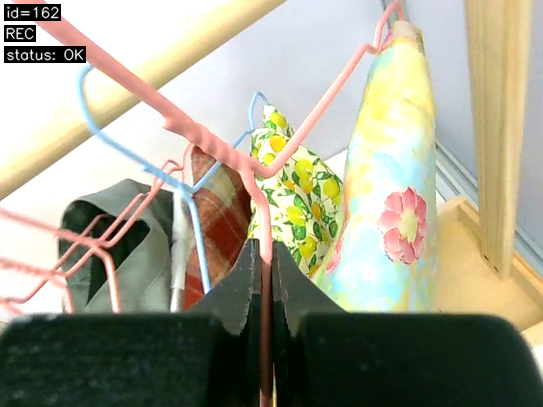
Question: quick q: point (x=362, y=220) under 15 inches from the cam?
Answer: yes

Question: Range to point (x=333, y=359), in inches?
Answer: I'd estimate 1.2 inches.

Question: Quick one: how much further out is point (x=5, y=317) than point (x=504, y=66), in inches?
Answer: 27.9 inches farther.

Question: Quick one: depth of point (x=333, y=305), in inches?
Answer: Depth: 3.2 inches.

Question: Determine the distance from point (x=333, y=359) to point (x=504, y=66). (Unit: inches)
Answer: They're about 11.9 inches apart.

